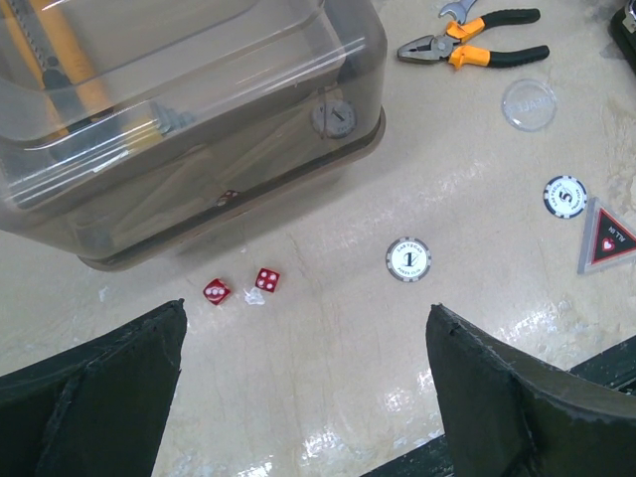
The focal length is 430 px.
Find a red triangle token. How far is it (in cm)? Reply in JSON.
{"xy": [616, 245], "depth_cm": 38.2}
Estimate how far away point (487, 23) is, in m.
0.400
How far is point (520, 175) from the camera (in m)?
0.395
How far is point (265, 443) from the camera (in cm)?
36.6
